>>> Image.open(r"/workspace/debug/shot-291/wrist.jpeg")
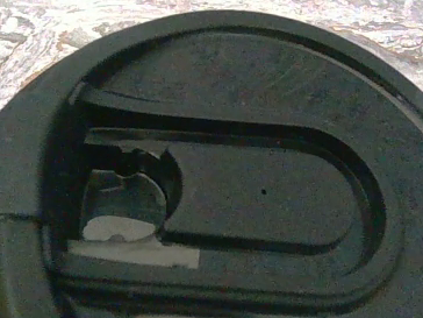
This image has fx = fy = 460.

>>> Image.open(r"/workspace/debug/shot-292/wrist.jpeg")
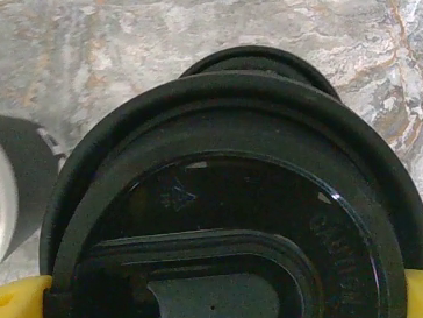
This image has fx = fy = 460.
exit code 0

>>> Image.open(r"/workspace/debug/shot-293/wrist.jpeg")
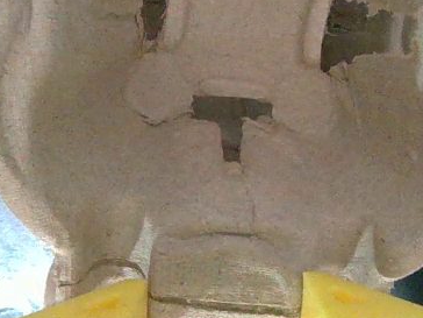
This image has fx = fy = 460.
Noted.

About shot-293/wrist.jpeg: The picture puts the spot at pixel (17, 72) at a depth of 7.9 cm.
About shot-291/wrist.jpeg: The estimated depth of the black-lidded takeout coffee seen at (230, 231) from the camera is 7.2 cm.
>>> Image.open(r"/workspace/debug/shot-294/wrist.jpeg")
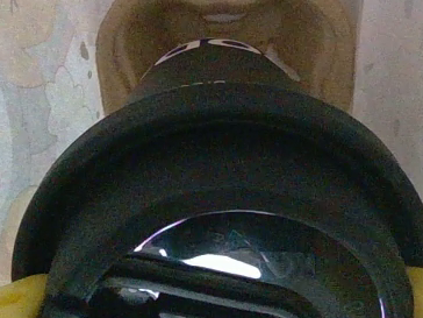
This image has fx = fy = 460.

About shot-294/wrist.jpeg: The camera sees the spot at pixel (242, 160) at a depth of 7.4 cm.
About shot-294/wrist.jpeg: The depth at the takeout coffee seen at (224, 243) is 7.4 cm.
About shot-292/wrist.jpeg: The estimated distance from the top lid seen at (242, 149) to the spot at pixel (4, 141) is 14.8 cm.
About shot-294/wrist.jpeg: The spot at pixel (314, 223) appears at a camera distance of 7.0 cm.
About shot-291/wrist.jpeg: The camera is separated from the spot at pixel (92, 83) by 8.2 cm.
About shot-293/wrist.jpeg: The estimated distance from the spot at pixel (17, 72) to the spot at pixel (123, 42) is 2.6 cm.
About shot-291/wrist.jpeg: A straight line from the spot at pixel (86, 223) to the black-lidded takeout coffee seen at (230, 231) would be 2.4 cm long.
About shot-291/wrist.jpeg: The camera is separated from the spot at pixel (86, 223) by 7.7 cm.
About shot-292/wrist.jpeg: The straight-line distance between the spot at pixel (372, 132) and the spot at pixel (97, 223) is 5.8 cm.
